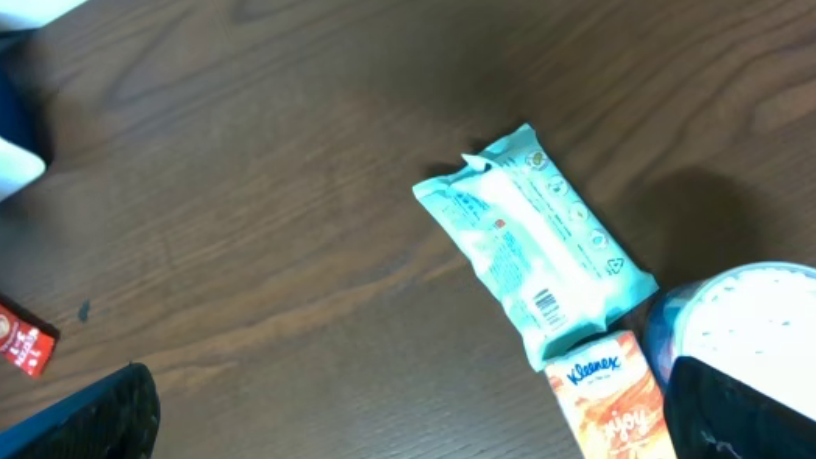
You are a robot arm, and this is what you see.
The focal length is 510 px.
### Out of the red stick packet at (x=13, y=338) and the pale green packet at (x=567, y=283), which is closer to the end effector?
Considering the red stick packet at (x=13, y=338) and the pale green packet at (x=567, y=283), the one nearest the gripper tips turns out to be the pale green packet.

